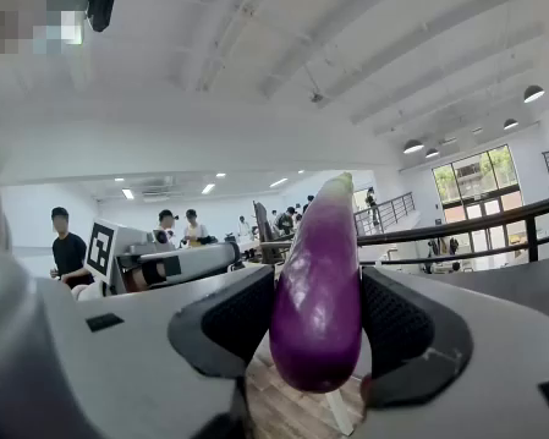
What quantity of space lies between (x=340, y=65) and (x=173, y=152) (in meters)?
3.453

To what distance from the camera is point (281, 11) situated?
1.482 meters

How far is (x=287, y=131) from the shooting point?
140.05 inches

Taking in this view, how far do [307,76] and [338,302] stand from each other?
4023mm

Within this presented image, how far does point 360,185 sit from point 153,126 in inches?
237.46

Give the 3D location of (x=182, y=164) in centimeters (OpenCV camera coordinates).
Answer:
(-132.3, -71.6, 249.8)

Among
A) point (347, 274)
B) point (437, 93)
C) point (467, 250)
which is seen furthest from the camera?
point (467, 250)

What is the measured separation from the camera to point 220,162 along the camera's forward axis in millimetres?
2818

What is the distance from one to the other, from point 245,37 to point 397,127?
5.746 m

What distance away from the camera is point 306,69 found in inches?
102.29

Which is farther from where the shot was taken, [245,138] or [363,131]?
[363,131]

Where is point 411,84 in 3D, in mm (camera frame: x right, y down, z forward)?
(3492, -3431, 3057)

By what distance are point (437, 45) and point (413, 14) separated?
117.7 centimetres

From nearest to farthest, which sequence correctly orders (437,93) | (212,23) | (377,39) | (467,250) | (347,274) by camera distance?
(347,274) < (212,23) < (377,39) < (437,93) < (467,250)

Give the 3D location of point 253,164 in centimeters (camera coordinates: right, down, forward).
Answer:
(-38.2, -93.7, 313.3)

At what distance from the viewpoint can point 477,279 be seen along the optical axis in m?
0.612

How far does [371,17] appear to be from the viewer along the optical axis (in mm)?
1476

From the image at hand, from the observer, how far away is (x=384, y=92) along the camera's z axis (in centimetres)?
354.0

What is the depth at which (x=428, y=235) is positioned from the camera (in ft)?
3.330

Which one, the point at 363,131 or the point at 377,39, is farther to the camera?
the point at 363,131

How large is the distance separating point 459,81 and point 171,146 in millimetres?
6920

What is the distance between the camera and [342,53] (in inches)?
92.09

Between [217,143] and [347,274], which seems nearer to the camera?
[347,274]
